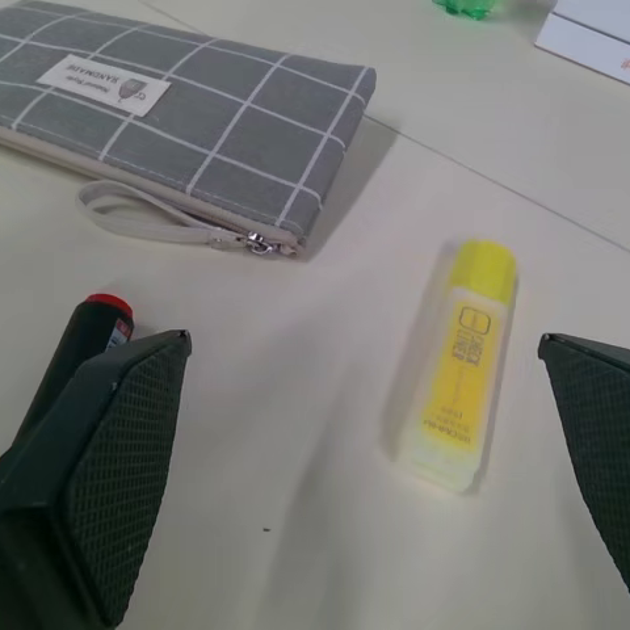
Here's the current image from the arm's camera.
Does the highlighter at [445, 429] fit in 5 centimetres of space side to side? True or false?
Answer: true
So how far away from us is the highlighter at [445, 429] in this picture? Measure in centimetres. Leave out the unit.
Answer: 16.7
